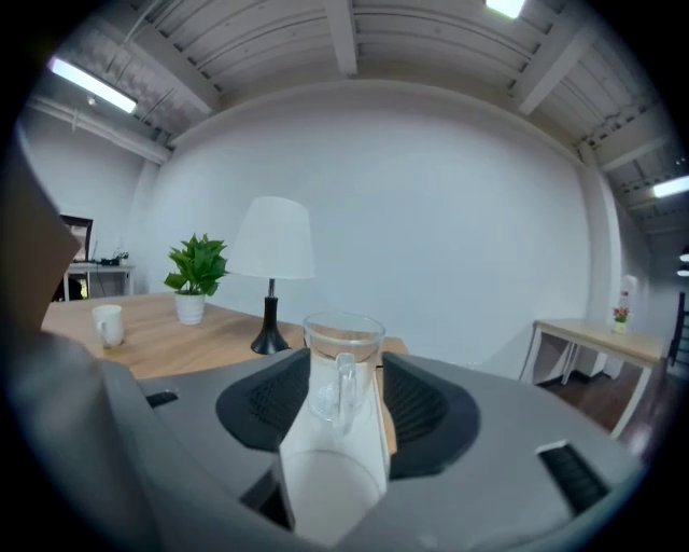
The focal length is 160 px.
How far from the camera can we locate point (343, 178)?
1003mm

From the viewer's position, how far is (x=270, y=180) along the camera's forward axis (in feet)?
3.52

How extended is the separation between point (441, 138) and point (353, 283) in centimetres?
123.7

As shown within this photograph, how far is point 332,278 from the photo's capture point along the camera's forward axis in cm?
101.3

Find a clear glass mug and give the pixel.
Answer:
[342, 348]

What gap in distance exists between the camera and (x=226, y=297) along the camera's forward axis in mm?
1117

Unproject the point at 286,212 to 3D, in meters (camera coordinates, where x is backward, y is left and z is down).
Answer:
(-0.308, 0.117, -0.121)

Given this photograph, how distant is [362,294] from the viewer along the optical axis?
985 mm

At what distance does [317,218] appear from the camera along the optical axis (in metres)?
1.03

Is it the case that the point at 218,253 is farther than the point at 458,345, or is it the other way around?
the point at 458,345

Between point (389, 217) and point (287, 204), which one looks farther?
point (389, 217)

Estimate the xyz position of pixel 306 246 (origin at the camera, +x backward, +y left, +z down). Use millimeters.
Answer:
(-336, 82, -56)

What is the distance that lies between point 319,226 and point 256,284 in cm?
59.9

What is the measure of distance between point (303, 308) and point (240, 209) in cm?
91.1

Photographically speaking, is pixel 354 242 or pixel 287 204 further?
pixel 354 242

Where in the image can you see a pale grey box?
[334,474]

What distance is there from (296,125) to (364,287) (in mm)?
1417

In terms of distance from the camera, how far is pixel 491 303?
851 mm

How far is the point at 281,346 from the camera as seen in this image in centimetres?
37.4
